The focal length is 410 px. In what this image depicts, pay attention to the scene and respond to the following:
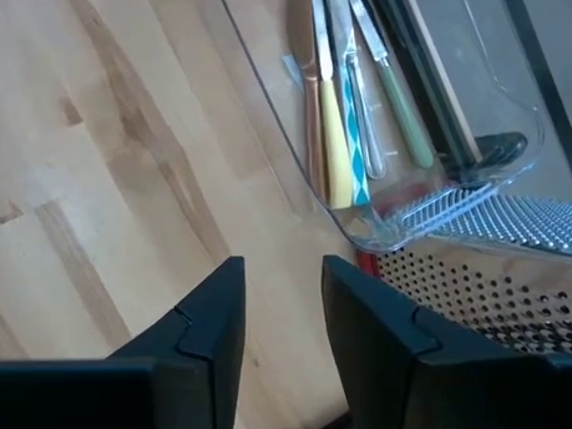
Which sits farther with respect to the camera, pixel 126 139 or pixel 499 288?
pixel 126 139

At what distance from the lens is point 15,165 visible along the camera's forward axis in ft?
0.93

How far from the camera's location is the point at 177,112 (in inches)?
12.59

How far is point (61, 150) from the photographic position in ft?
0.96

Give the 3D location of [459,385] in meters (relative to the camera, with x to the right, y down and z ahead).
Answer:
(0.021, 0.021, 0.053)

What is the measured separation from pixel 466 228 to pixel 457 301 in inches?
1.85

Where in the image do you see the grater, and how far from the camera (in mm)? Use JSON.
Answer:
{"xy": [530, 267], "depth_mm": 217}

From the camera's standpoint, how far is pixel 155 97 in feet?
1.03

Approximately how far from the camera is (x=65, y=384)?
0.03m

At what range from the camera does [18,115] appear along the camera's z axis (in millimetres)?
283

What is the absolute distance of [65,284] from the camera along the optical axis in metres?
0.30

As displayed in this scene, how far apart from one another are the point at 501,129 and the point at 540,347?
0.816 ft

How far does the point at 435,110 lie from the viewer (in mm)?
375

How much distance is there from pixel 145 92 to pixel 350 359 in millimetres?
286

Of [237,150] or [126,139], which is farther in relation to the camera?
[237,150]

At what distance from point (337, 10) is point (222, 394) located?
35.9 centimetres

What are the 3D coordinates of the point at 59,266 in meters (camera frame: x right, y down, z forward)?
(-0.173, 0.039, 0.295)
